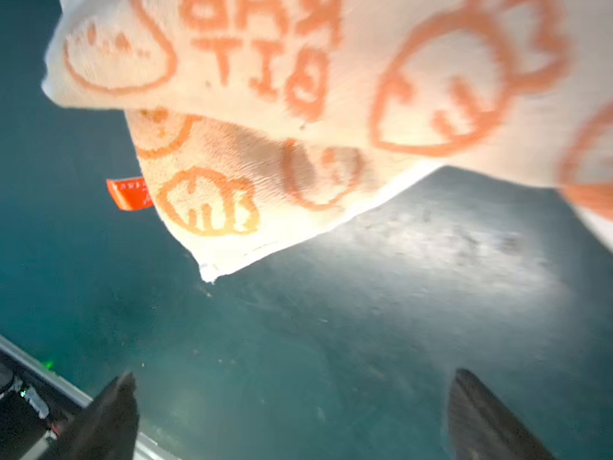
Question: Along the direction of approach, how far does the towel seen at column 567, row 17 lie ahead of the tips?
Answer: Around 4.2cm forward.

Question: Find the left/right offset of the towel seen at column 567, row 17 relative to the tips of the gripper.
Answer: It's 7.3cm right.

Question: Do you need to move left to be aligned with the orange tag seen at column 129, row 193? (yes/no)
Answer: Yes.

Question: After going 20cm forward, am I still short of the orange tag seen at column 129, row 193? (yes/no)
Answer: No.

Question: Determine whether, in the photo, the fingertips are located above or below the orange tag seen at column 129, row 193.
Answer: The fingertips appear below the orange tag seen at column 129, row 193 in the photo.

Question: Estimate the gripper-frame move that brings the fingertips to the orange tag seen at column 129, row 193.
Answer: The gripper should go 9.1cm left, 3.1cm down and 15.1cm forward.

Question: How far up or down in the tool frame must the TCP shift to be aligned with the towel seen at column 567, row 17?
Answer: For the arm to point straight at the towel seen at column 567, row 17, its up/down shift in the gripper's own frame is 7.6cm up.

